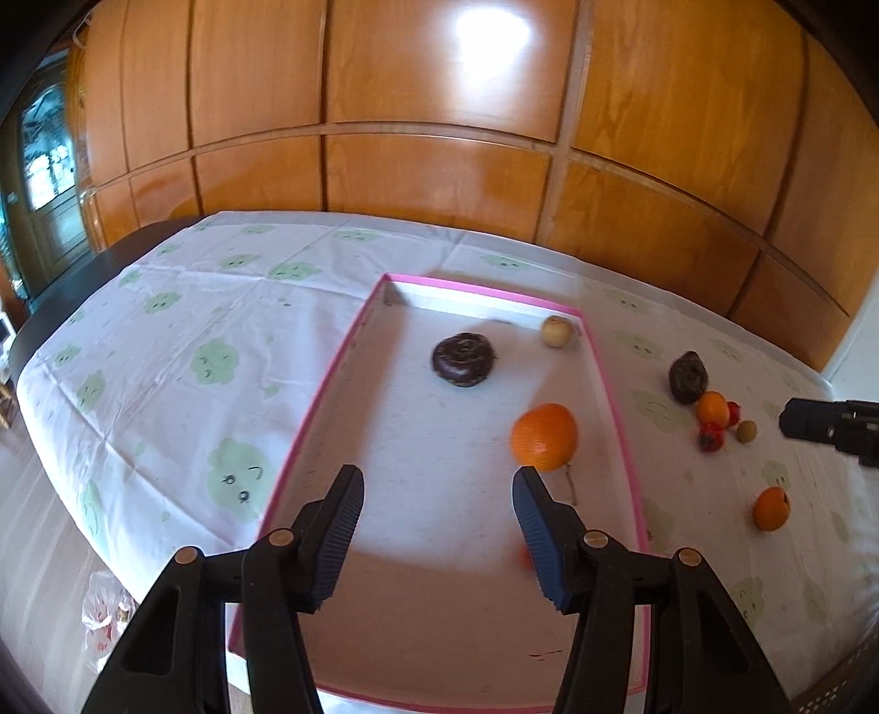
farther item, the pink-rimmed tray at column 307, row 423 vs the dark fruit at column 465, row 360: dark fruit
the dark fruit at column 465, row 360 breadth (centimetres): 4.4
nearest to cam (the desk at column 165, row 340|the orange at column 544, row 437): orange
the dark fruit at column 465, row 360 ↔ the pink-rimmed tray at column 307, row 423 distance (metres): 0.109
